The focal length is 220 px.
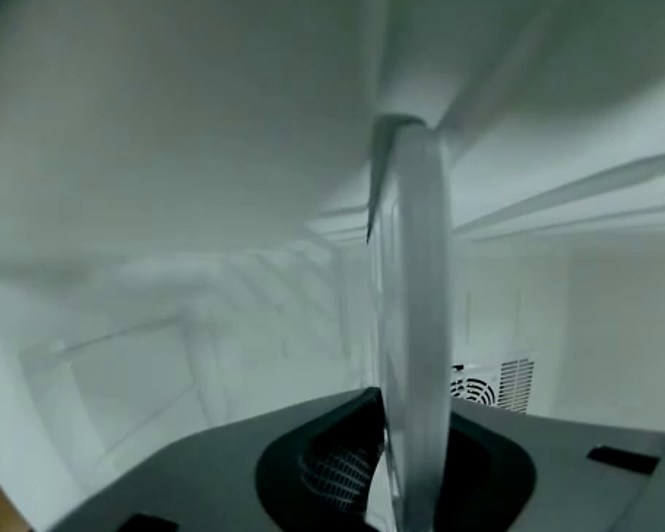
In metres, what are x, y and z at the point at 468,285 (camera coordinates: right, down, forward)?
(0.128, 0.017, 0.183)

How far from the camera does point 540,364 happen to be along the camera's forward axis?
0.16 meters

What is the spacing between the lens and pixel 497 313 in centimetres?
17.6

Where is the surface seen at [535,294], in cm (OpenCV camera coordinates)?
(20.8, 2.6, 16.6)

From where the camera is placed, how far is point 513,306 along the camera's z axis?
172 millimetres

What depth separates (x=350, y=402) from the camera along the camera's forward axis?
8.1 centimetres

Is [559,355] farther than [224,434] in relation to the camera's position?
Yes

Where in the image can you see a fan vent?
(491, 385)

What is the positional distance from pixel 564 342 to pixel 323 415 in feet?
0.93

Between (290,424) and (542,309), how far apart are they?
25.7cm

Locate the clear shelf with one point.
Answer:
(409, 354)

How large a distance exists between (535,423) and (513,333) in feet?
0.59

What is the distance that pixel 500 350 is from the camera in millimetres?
175

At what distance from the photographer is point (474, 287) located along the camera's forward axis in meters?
0.18

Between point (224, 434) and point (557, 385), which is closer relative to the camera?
point (224, 434)

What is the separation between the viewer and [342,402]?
81 mm

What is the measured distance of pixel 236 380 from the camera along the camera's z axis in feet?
0.71

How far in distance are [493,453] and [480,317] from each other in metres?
0.18
